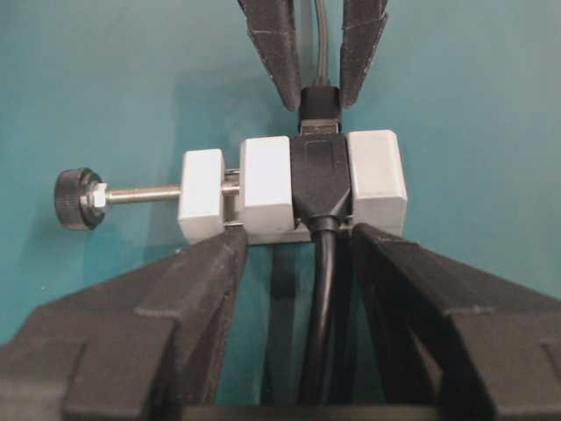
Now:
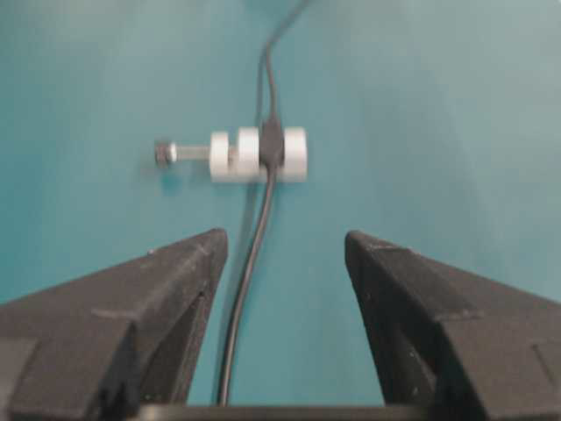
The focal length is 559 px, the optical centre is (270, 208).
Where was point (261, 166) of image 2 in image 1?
[299, 225]
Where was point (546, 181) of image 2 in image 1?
out of view
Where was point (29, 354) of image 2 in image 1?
on the gripper
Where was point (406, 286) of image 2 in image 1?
on the gripper
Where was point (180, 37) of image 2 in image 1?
out of view
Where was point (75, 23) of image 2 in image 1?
out of view
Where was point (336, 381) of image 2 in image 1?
out of view
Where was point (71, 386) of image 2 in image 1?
on the gripper
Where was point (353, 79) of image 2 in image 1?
out of view
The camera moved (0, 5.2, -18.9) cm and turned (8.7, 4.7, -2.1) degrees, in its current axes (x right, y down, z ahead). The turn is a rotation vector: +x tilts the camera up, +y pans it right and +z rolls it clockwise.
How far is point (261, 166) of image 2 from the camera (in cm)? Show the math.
In image 1: (299, 225)
Lens distortion: small
With the camera's turn undone = (299, 225) rotated by (-8.7, -4.7, 2.1) degrees = (251, 311)
Parallax in y = 311 - 166 = 145 px
Pixels from centre = 311 - 208 = 103 px
Depth = (focal length * move down - pixels from centre * move ahead) / parallax = (559 * 5.2 - 103 * (-18.9)) / 145 = (2906.8 - (-1946.7)) / 145 = 4853.5 / 145 = 33.5 cm
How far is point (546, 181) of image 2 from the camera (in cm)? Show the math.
In image 1: out of view, so can't triangulate
Estimated depth ≈ 34.8 cm
